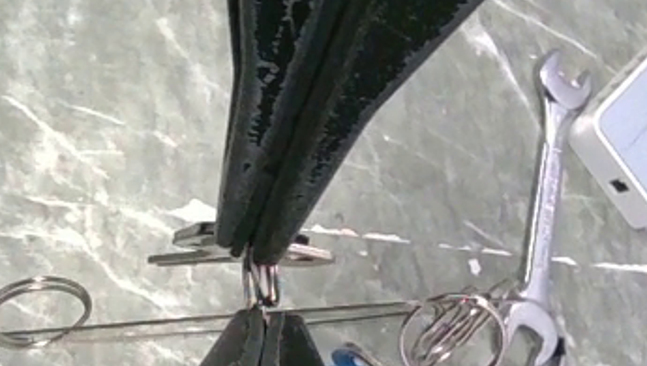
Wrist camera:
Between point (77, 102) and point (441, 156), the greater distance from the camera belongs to point (441, 156).
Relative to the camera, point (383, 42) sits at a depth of 10.2 cm.
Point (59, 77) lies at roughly 34.2 cm from the camera.
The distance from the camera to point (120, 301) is 32.9 cm.
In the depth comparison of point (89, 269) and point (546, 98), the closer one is point (89, 269).
